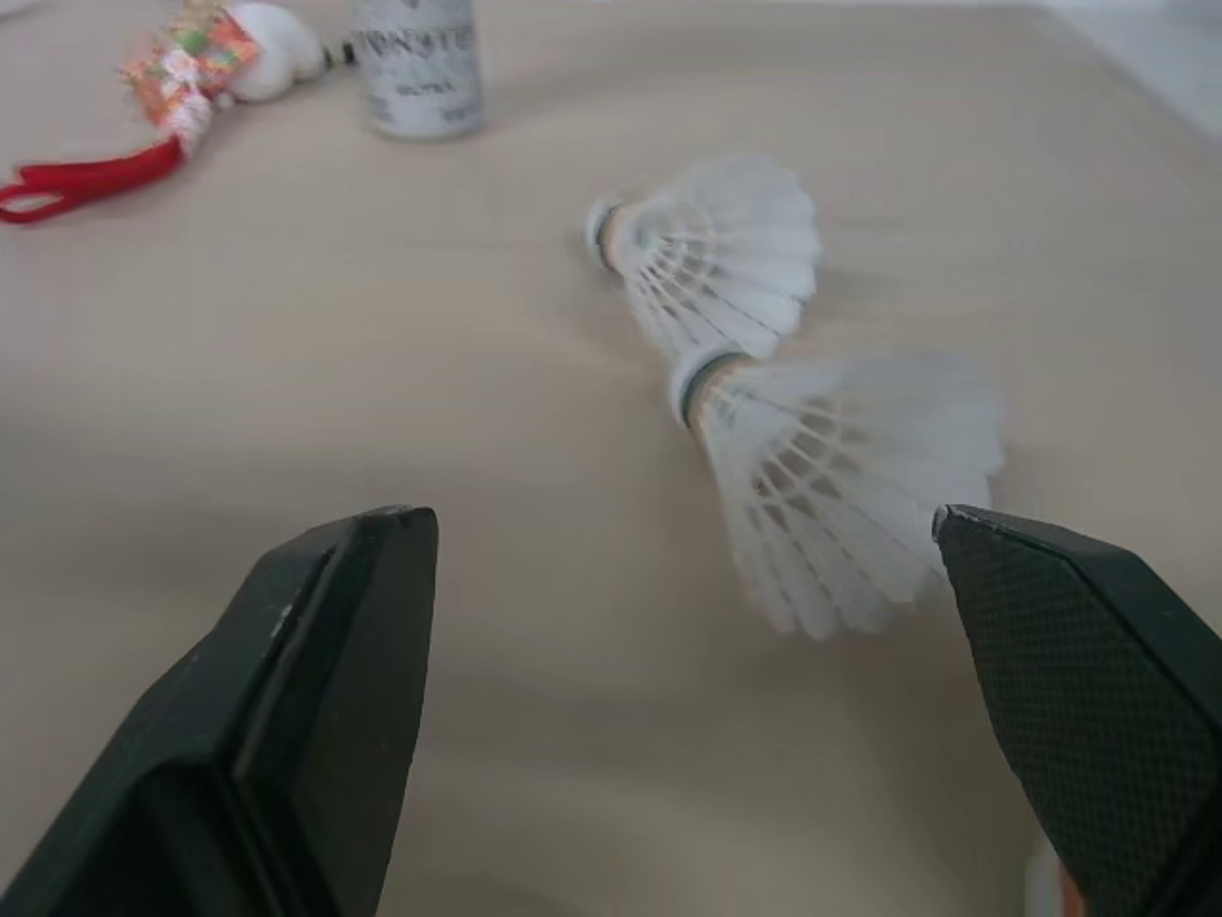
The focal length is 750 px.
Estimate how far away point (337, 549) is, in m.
0.074
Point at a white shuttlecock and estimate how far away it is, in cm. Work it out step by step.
Location: (715, 256)
Opposite edges: (629, 297), (815, 232)
Apparent size = sqrt((815 - 629)^2 + (297 - 232)^2) = 197 px
Actual size: about 5.9 cm
Depth = focal length * actual size / apparent size = 750 * 5.9 / 197 = 22.5 cm
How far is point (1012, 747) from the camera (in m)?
0.084
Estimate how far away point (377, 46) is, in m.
0.309
